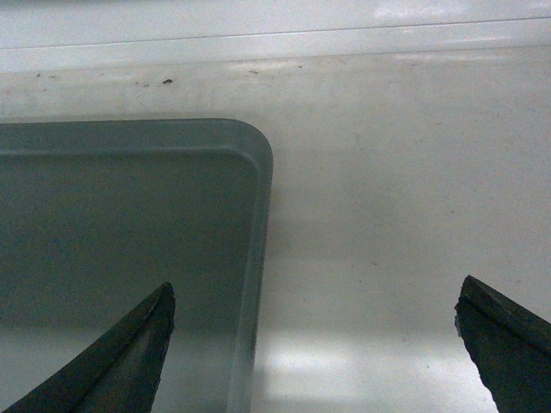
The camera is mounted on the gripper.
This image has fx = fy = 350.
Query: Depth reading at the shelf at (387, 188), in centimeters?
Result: 17.2cm.
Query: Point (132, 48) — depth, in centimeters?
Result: 24.6cm.
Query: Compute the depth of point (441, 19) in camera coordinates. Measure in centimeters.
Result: 22.1cm.
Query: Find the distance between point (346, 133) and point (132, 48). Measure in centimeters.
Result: 16.9cm.
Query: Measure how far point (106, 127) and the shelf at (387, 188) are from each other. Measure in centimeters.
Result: 16.1cm.
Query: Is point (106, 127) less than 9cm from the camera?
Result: No.
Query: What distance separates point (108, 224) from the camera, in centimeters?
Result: 17.4cm.
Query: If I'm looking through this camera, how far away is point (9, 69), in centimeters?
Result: 26.6cm.
